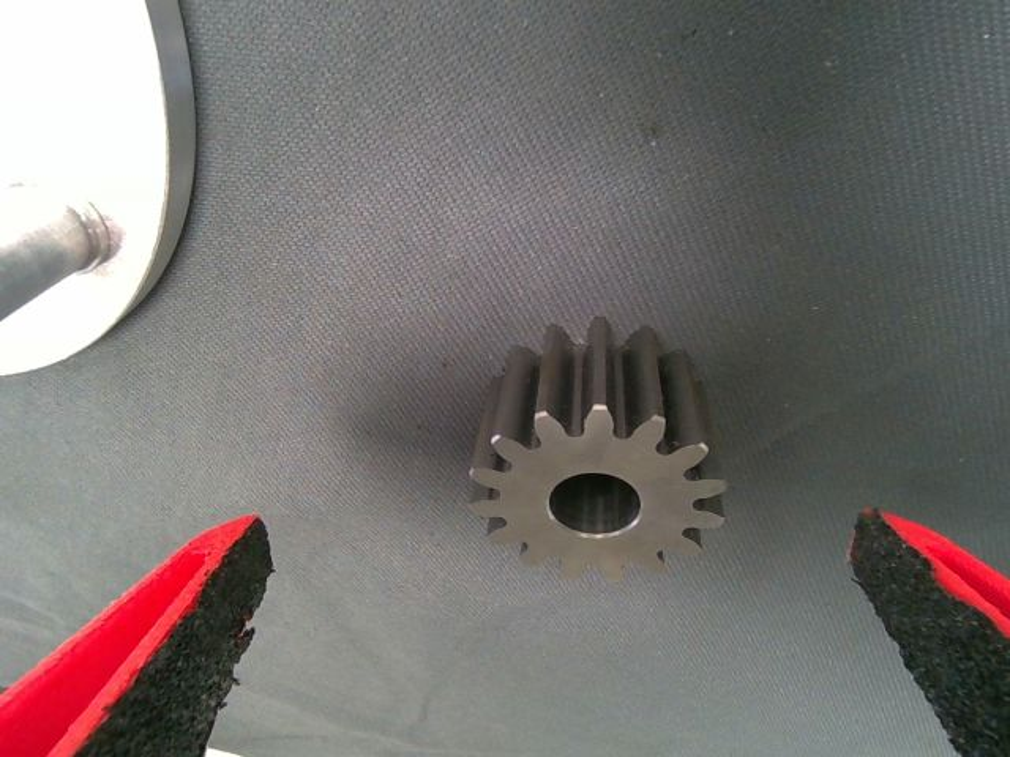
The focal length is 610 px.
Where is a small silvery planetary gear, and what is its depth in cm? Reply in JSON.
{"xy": [594, 434], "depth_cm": 9.0}
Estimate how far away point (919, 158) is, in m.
0.085
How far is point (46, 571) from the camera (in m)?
0.175
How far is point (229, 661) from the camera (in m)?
0.082
